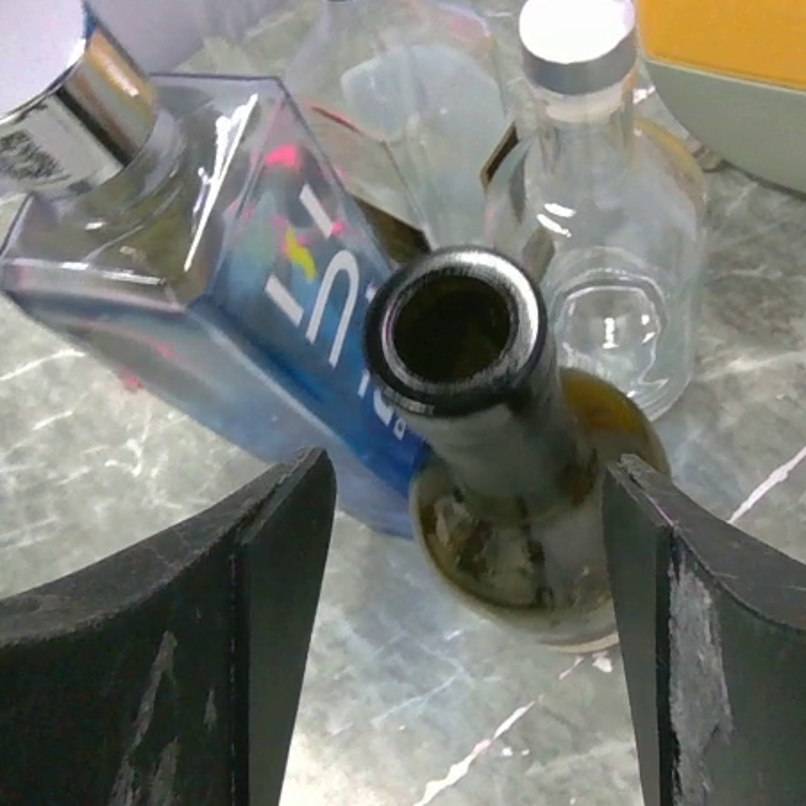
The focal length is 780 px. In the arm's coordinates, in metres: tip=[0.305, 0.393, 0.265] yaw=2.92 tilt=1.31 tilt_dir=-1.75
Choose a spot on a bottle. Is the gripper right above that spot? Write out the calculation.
Bottle: at (528, 422)
Spot straight below the gripper: (466, 470)
Gap right in the image ≈ 0.014 m
Gap up in the image ≈ 0.001 m
Image right, in the arm's axes = (cos(yaw), sin(yaw)) = (cos(2.92), sin(2.92)) = (-0.976, 0.220)
Image up, in the arm's axes = (-sin(yaw), cos(yaw)) = (-0.220, -0.976)
Move = gap right * image right + gap up * image up = 0.014 * (-0.976, 0.220) + 0.001 * (-0.220, -0.976) = (-0.014, 0.002) m
New position = tip + move = (0.305, 0.393) + (-0.014, 0.002) = (0.291, 0.395) m
Length of the move = sqrt((-0.014)^2 + 0.002^2) = 0.014 m
Lined up (within 0.02 m)? 0.014 < 0.02, so yes
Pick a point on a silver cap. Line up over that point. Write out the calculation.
Silver cap: at (38, 92)
Spot straight below the gripper: (466, 470)
Gap right in the image ≈ -0.063 m
Gap up in the image ≈ 0.051 m
Image right, in the arm's axes = (cos(yaw), sin(yaw)) = (cos(2.92), sin(2.92)) = (-0.976, 0.220)
Image up, in the arm's axes = (-sin(yaw), cos(yaw)) = (-0.220, -0.976)
Move = gap right * image right + gap up * image up = -0.063 * (-0.976, 0.220) + 0.051 * (-0.220, -0.976) = (0.050, -0.064) m
New position = tip + move = (0.305, 0.393) + (0.050, -0.064) = (0.355, 0.329) m
Length of the move = sqrt(0.050^2 + (-0.064)^2) = 0.081 m
Already lined up (within 0.02 m)? 0.081 >= 0.02, so no
